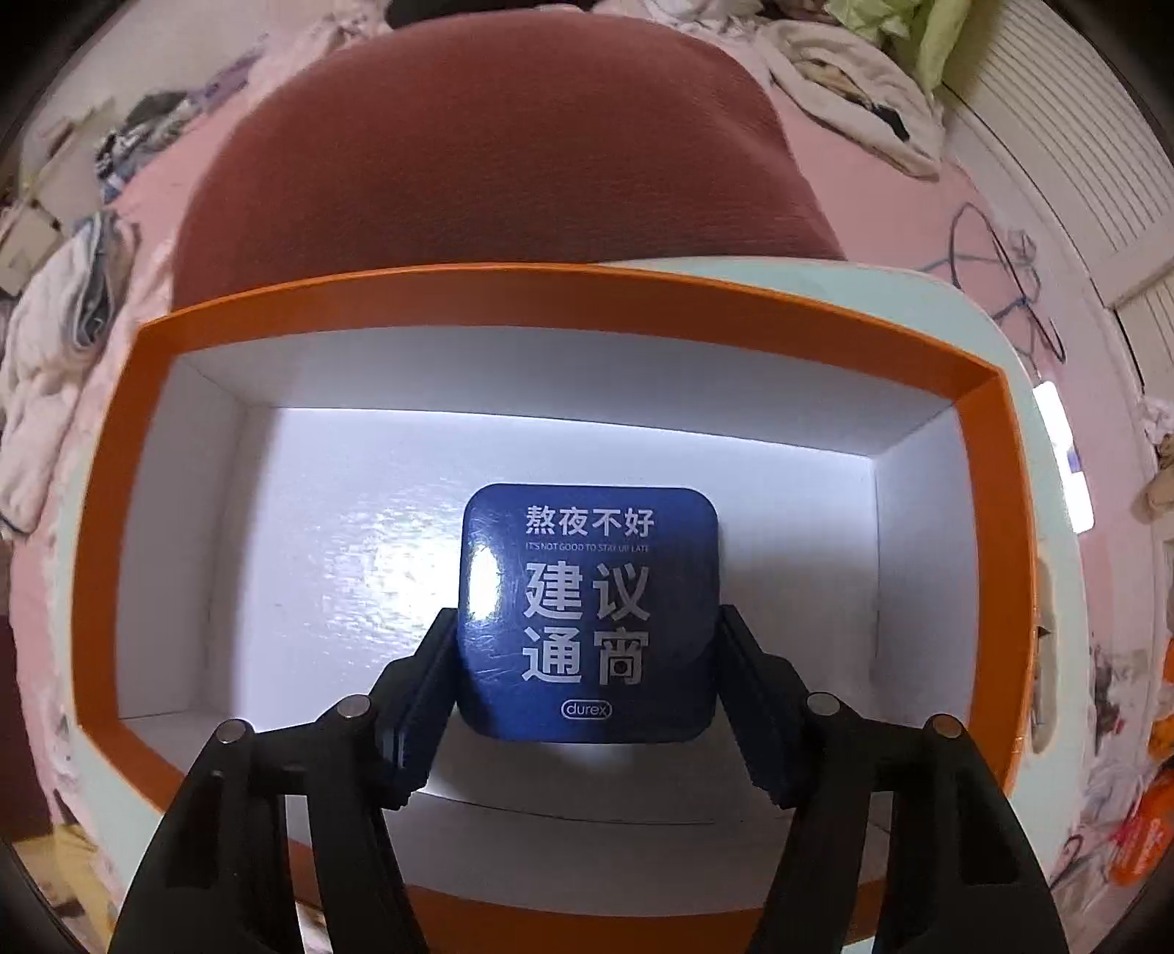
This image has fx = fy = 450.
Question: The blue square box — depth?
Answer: 10.3 centimeters

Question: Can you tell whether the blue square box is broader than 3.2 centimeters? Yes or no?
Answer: Yes

